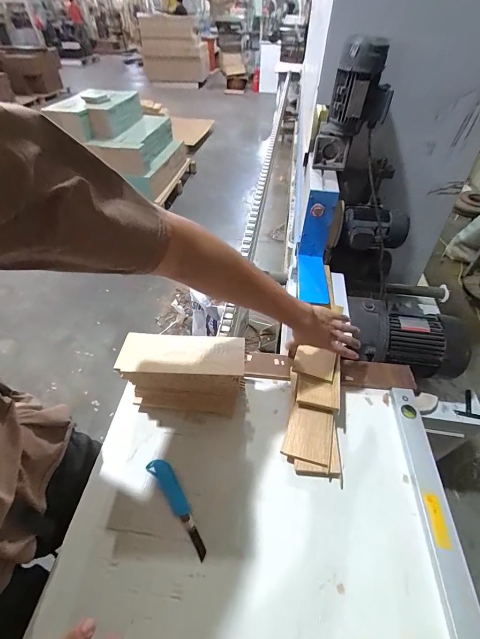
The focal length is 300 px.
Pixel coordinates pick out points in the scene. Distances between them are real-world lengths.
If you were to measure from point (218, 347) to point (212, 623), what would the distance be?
17.54 inches

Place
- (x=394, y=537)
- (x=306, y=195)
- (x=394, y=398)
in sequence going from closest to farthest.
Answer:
(x=394, y=537)
(x=394, y=398)
(x=306, y=195)

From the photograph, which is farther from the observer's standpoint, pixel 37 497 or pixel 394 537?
pixel 394 537

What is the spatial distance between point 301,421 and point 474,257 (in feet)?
7.767

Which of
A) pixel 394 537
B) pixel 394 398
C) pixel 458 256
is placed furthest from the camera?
pixel 458 256

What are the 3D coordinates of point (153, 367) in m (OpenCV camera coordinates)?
(-0.165, 0.091, 0.569)

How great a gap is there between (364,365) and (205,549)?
54.0cm

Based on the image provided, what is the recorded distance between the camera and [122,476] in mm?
608

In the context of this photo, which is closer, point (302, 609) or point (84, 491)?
point (302, 609)

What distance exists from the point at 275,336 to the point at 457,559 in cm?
138.8

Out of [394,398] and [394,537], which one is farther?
[394,398]

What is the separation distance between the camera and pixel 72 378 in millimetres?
1672

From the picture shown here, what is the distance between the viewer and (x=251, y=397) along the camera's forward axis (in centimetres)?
73.2

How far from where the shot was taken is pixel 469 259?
89.87 inches

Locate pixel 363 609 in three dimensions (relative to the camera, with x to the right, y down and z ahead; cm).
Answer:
(19.5, 45.9, 47.3)

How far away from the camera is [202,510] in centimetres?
57.3

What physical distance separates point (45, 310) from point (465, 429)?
2.353m

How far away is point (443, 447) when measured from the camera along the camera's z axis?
1.076m

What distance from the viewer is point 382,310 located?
876 millimetres

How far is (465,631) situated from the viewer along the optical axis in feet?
1.477

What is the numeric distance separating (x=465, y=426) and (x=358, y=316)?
51.5 centimetres

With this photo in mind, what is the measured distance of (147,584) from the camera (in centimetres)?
50.3

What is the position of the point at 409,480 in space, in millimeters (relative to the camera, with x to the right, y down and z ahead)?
(338, 321, 596)
